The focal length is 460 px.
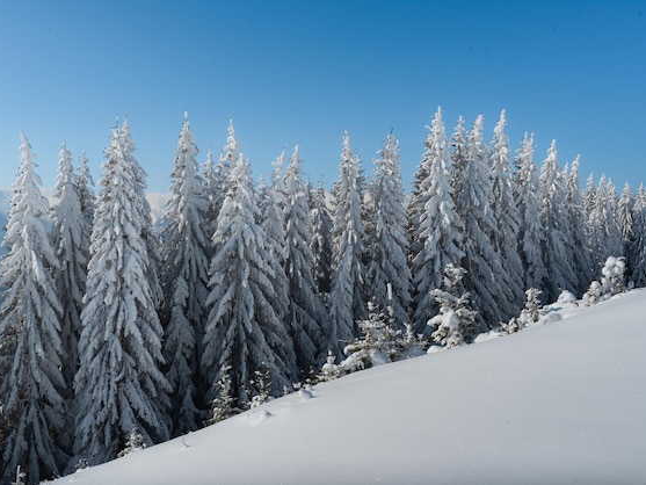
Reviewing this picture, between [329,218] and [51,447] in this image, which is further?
[329,218]

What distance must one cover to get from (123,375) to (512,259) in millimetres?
25429

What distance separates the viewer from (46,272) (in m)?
21.1

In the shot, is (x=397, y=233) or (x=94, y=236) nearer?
(x=94, y=236)

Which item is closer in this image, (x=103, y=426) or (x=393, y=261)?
(x=103, y=426)

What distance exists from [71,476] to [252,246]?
1721 centimetres

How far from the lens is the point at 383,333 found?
1080cm

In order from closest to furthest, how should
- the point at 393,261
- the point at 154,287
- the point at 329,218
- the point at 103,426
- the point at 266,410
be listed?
the point at 266,410
the point at 103,426
the point at 154,287
the point at 393,261
the point at 329,218

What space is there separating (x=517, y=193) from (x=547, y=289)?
7.88 metres

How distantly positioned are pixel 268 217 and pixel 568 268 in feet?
82.5

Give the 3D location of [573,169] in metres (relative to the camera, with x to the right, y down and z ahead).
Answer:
(29.06, -8.41, 53.17)

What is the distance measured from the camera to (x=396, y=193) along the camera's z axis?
2870 cm

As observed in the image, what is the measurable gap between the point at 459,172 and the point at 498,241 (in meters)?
5.54

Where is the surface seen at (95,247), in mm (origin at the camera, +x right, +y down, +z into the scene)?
(-9997, 229, 19957)

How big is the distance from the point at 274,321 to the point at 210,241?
646 cm

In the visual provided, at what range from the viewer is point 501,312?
29.1 meters

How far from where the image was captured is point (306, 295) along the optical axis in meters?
28.0

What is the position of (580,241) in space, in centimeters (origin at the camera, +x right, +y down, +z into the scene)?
(2519, -6, 4486)

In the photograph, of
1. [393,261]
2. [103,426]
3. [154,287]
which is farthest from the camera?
[393,261]

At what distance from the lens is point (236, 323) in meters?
22.8

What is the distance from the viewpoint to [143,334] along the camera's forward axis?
20568 millimetres

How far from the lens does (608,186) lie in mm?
73040

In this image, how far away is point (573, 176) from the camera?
5201cm
